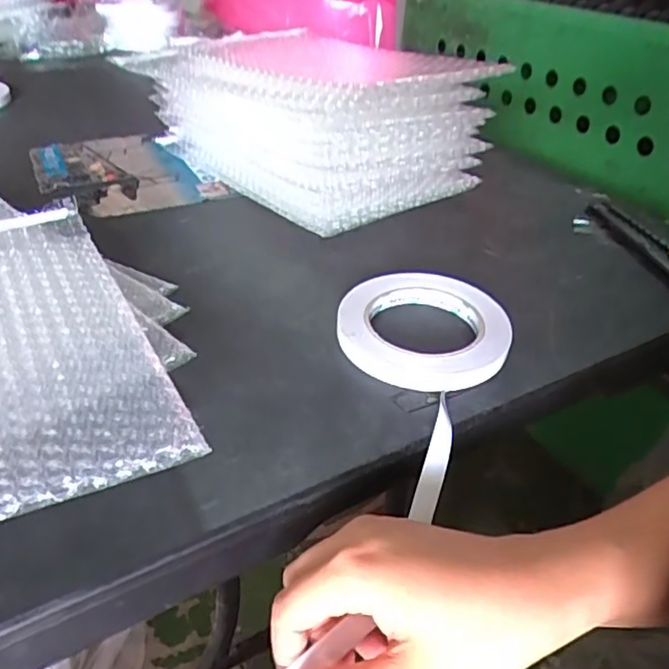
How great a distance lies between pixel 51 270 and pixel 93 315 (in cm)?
7.3

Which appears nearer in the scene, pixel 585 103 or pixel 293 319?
pixel 293 319

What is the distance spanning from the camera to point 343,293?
1.423ft

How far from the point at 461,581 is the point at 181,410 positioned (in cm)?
14.9

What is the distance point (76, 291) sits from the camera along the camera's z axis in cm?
38.3

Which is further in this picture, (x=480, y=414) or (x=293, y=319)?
(x=293, y=319)

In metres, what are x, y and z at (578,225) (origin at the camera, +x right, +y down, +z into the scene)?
(0.233, -0.104, 0.571)

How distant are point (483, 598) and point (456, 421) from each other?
0.412ft

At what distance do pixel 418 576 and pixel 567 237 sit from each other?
0.41 m

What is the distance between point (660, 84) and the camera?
0.71 m

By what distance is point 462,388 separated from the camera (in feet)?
1.22

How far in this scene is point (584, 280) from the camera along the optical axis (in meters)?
0.49

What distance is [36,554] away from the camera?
0.27 m

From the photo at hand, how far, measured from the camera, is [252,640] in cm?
71.8

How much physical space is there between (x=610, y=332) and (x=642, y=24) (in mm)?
534

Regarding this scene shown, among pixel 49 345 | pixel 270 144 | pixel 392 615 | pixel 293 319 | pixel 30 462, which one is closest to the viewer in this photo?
pixel 392 615

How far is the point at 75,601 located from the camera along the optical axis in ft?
0.84

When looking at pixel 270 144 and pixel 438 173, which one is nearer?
pixel 270 144

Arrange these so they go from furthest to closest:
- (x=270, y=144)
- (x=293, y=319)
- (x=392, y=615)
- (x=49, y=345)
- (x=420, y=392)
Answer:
(x=270, y=144)
(x=293, y=319)
(x=420, y=392)
(x=49, y=345)
(x=392, y=615)

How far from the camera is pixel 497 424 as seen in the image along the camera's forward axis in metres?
0.36

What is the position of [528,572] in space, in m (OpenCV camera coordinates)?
(0.080, 0.098, 0.246)

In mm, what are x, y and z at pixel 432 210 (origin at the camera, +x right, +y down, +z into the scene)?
(95, -121, 583)

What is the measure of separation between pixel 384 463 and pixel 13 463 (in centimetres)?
17.9
